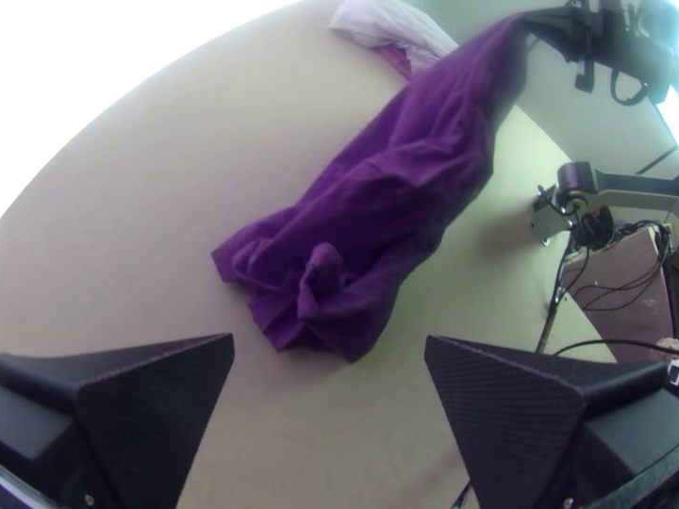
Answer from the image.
how far the spot at (188,212) from the spot at (525,152)
Use cm. A rough figure will do.
63 centimeters.
For this image, determine the depth of the spot at (188,212). Use cm. A rough figure will do.
37 centimeters.
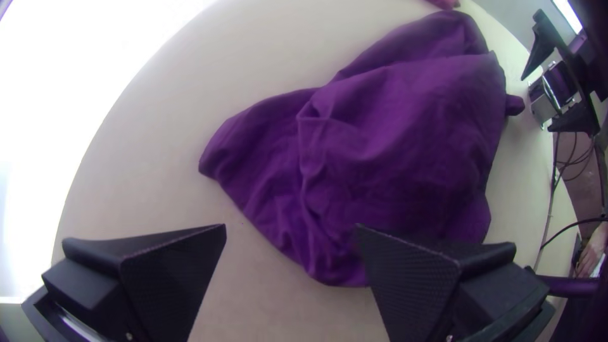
how far the spot at (125,140) from the spot at (183,161)
Use cm. A rough figure will do.
13 centimeters.
For this image, determine the depth of the spot at (183,161). Use cm. A rough figure will do.
24 centimeters.
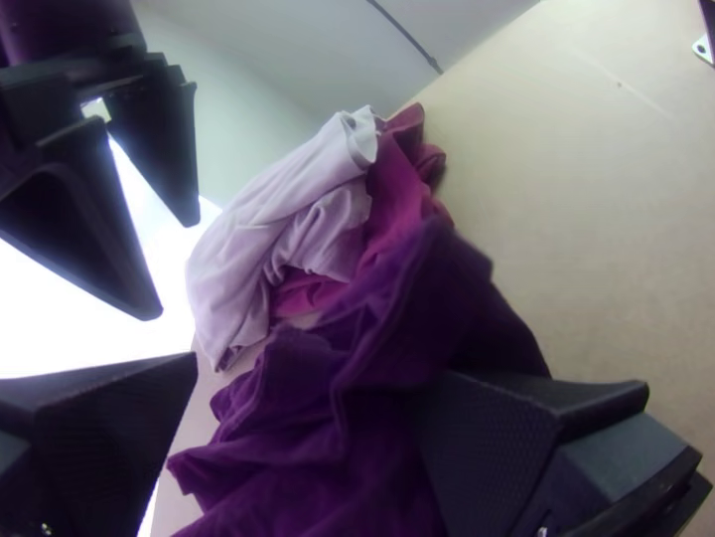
how far the spot at (292,29) from the spot at (247,139)
Use cm. A rough figure will do.
59 centimeters.
For this image, determine the depth of the spot at (292,29). Use cm. A rough figure will do.
120 centimeters.
